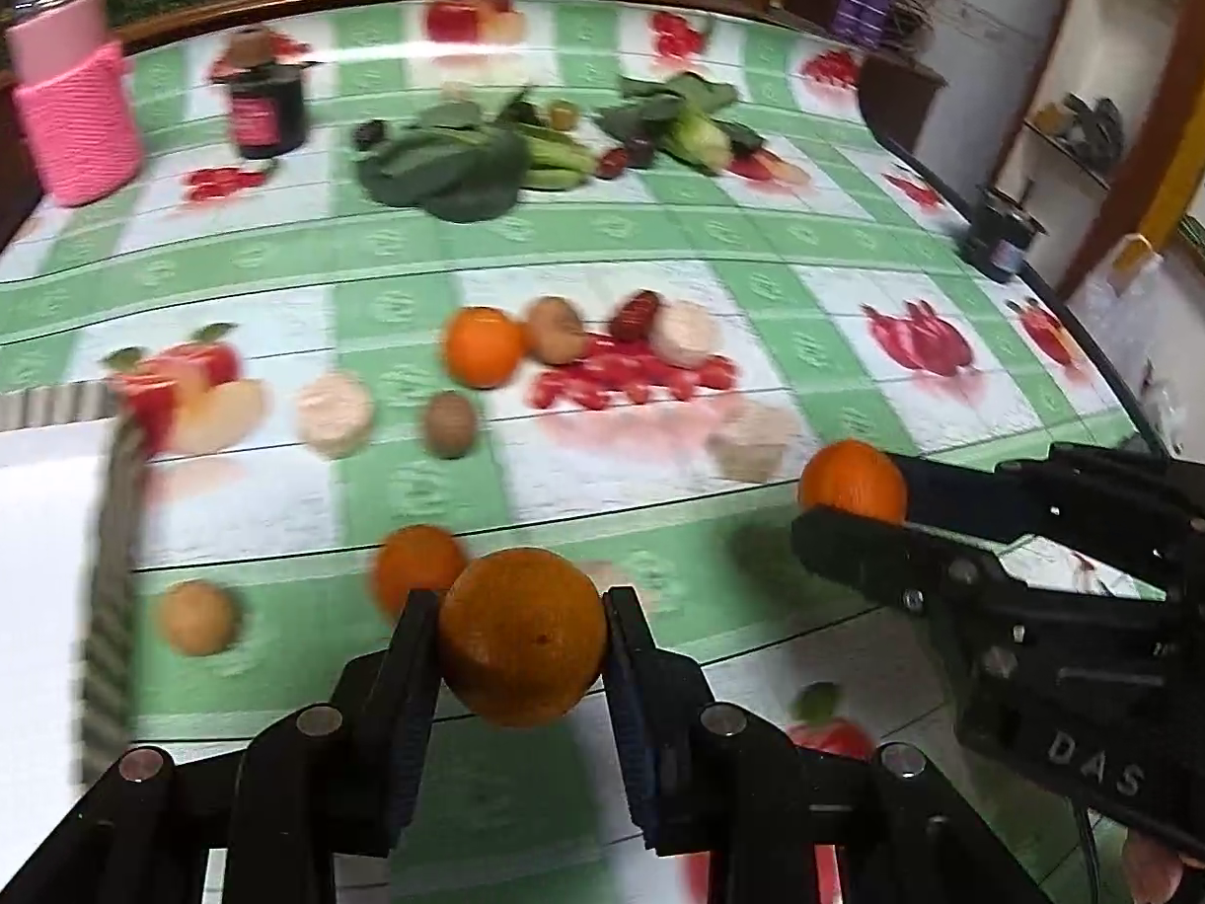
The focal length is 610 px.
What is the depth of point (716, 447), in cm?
22.4
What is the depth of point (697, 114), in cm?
36.7
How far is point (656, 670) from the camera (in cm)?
9.0
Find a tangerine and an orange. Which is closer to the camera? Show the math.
Tangerine: pixel (486, 345), depth ≈ 22.2 cm
Orange: pixel (524, 631), depth ≈ 9.8 cm
Compare the depths: 9.8 < 22.2
Closer: orange
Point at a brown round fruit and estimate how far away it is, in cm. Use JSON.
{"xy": [200, 618], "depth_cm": 15.3}
